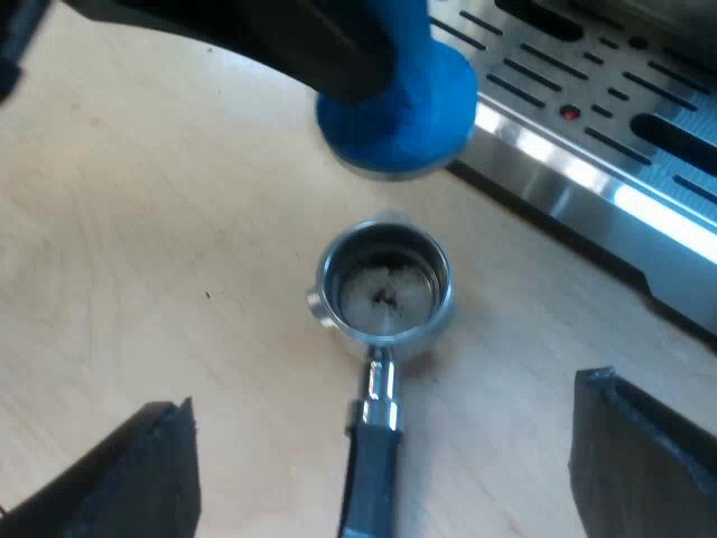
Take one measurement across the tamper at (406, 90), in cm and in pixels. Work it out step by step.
True span: about 4.2 cm
Opposite edges: (366, 170), (433, 38)
Apparent span = sqrt((433 - 366)^2 + (170 - 38)^2) = 148 px
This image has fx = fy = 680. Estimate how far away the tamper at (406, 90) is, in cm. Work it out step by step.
Depth = focal length * true span / apparent span = 680 * 4.2 / 148 = 19.3 cm
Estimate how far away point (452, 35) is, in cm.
38.6
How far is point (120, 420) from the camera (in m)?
0.334
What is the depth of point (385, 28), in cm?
17.4
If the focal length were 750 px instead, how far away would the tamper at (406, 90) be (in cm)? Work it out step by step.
Depth = focal length * true span / apparent span = 750 * 4.2 / 148 = 21.3 cm
